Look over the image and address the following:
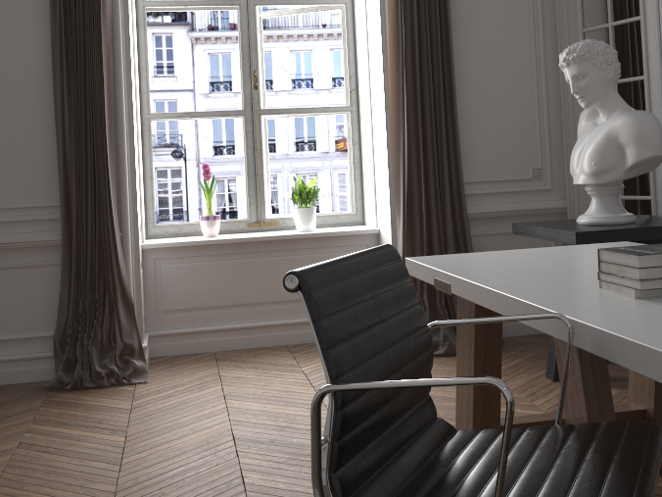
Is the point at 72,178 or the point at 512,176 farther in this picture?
the point at 512,176

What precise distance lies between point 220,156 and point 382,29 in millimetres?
3709

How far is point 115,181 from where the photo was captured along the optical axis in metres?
4.80

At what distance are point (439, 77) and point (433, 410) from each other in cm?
342

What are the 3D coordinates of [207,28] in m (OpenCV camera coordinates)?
(-1.23, -2.16, 8.40)

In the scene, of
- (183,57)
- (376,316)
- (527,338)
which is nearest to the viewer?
(376,316)

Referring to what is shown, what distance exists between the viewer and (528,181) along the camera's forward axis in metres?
5.38

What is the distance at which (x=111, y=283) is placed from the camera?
4833 mm

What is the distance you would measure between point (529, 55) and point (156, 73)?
4238 mm

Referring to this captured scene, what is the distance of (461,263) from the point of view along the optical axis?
297 centimetres

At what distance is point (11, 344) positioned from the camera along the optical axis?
16.1ft

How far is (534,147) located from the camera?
5.37 metres

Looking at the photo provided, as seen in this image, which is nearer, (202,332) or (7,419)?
(7,419)

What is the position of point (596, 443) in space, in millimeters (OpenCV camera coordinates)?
(505, 366, 1686)

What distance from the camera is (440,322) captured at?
6.43ft

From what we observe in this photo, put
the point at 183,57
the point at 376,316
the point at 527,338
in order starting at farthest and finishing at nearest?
the point at 183,57, the point at 527,338, the point at 376,316

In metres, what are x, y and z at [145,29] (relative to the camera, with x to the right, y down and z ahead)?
(-1.21, -1.41, 5.52)

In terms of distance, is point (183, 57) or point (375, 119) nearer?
point (375, 119)

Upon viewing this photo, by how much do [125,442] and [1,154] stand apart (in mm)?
1962

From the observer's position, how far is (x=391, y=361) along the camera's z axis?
5.64 ft

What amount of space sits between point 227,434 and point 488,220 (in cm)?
232

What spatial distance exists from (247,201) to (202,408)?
199 centimetres

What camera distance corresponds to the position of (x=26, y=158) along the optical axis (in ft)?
15.9
